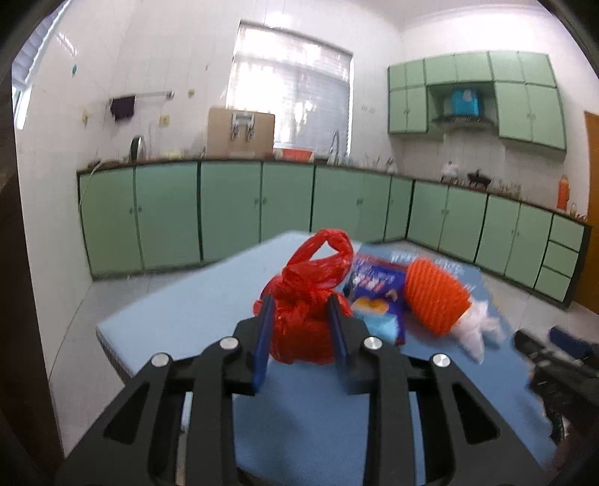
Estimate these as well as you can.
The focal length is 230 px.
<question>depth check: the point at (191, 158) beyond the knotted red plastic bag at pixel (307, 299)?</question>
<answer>Yes.</answer>
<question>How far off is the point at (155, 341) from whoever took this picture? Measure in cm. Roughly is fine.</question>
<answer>Roughly 21 centimeters.</answer>
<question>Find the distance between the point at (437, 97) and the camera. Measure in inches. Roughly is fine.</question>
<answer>Close to 85 inches.</answer>
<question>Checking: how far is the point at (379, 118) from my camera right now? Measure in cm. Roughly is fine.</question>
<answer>Around 260 centimeters.</answer>
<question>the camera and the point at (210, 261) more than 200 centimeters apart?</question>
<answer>No.</answer>
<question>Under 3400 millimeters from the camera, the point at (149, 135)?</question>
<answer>Yes.</answer>
